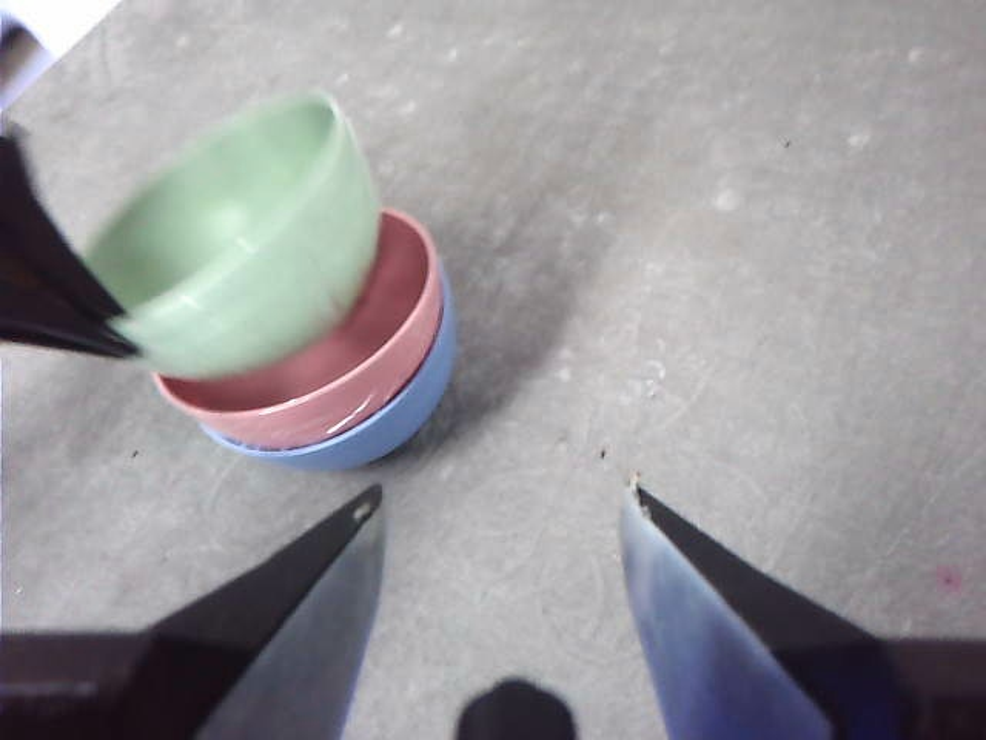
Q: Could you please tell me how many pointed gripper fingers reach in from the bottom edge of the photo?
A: There are two pointed gripper fingers reaching in from the bottom edge.
Q: Would you say the blue bowl at pixel (409, 407) is left or right of the gripper?
A: left
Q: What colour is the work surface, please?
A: The work surface is grey.
Q: How far should the end effector advance along its axis to be level with the blue bowl at pixel (409, 407)?
A: 18.5cm
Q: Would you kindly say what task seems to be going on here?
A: Stacking or unstacking bowls
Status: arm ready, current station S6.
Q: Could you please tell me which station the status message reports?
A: The status message reports station S6.
